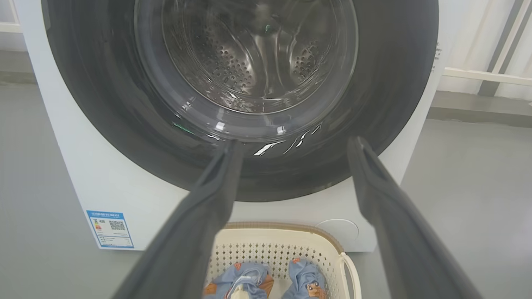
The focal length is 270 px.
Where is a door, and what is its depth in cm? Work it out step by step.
Position in the image: (389, 44)
Endpoints: (53, 55), (433, 55)
Apparent span = 433 - 53 = 380 px
Real span: about 48.1 cm
Distance = focal length * real span / apparent span = 270 * 48.1 / 380 = 34.2 cm
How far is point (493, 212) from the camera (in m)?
0.814
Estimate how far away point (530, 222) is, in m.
0.793
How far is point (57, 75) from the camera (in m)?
0.356
